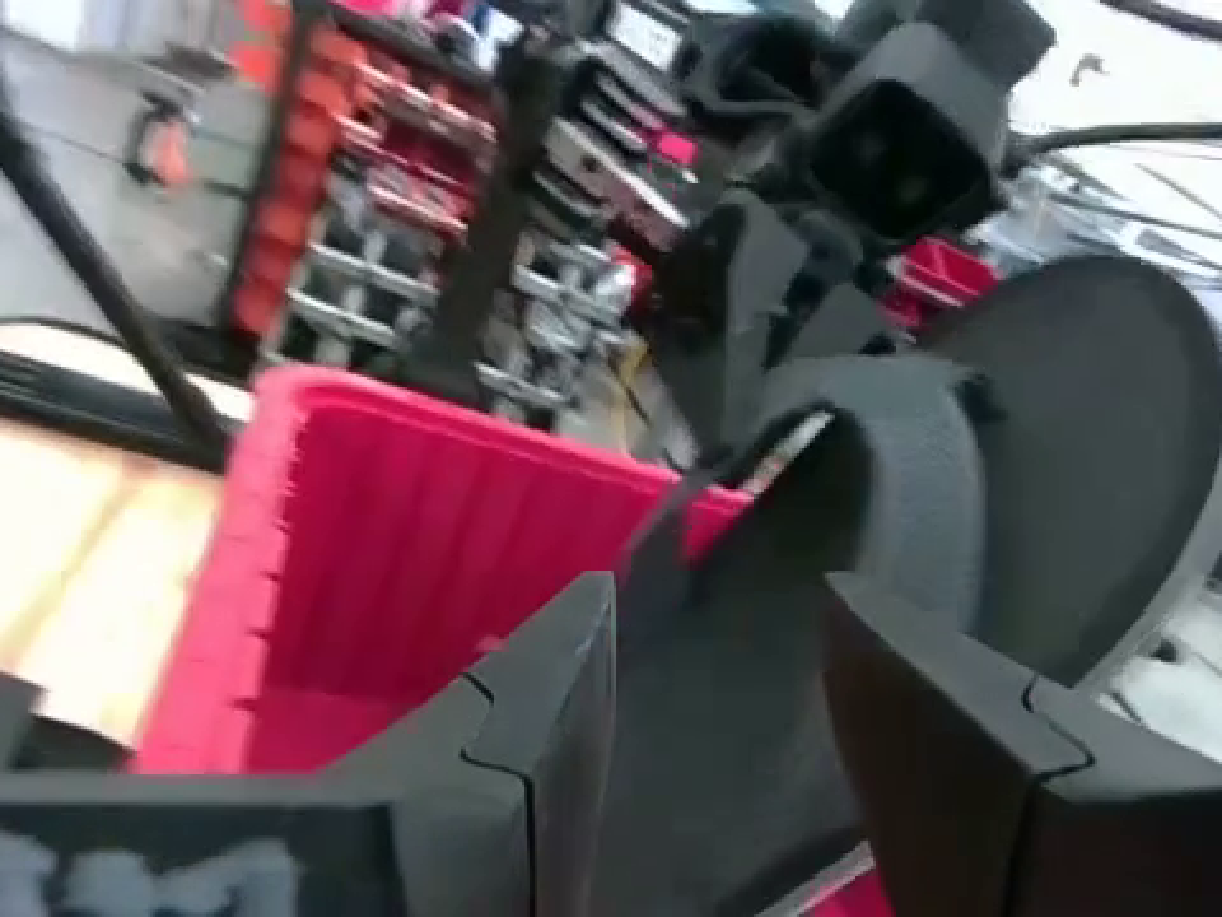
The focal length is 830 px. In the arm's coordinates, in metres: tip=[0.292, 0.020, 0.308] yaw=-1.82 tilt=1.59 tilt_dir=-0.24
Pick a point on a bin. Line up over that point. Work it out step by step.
Bin: at (403, 561)
Going straight down, the gripper lands: below the picture
Error right in the picture ~ -0.076 m
Error up in the picture ~ 0.342 m
Picture right, in the arm's axes = (cos(yaw), sin(yaw)) = (cos(-1.82), sin(-1.82)) = (-0.247, -0.969)
Picture up, in the arm's axes = (-sin(yaw), cos(yaw)) = (0.969, -0.247)
Move = error right * picture right + error up * picture up = -0.076 * (-0.247, -0.969) + 0.342 * (0.969, -0.247) = (0.350, -0.011) m
Goal = tip + move = (0.292, 0.020) + (0.350, -0.011) = (0.642, 0.009) m
Distance to move = sqrt(0.350**2 + (-0.011)**2) = 0.350 m
Lined up before moving (within 0.02 m)? 0.350 >= 0.02, so no
